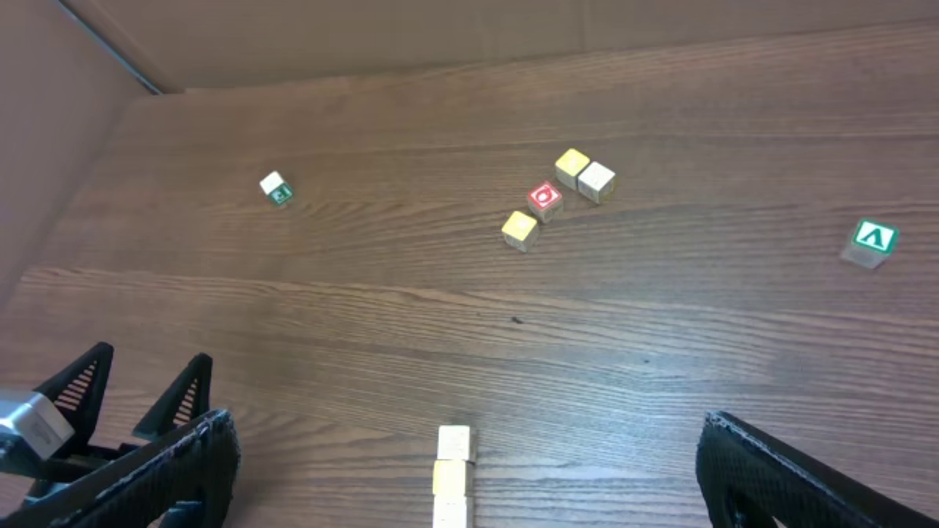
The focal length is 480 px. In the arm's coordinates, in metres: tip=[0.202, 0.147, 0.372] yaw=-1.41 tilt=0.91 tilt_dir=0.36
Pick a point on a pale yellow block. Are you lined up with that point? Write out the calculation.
Pale yellow block: pixel (451, 470)
Where the gripper would land if lowered vertically: (573, 485)
Gap right in the image ≈ -0.107 m
Gap up in the image ≈ 0.011 m
Image right, in the arm's axes = (cos(yaw), sin(yaw)) = (cos(-1.41), sin(-1.41)) = (0.160, -0.987)
Image up, in the arm's axes = (-sin(yaw), cos(yaw)) = (0.987, 0.160)
Move = gap right × image right + gap up × image up = -0.107 × (0.160, -0.987) + 0.011 × (0.987, 0.160) = (-0.006, 0.107) m
Goal = tip + move = (0.202, 0.147) + (-0.006, 0.107) = (0.196, 0.254) m
Distance to move = √((-0.006)² + 0.107²) = 0.107 m
Lined up (within 0.02 m)? 0.107 ≥ 0.02, so no
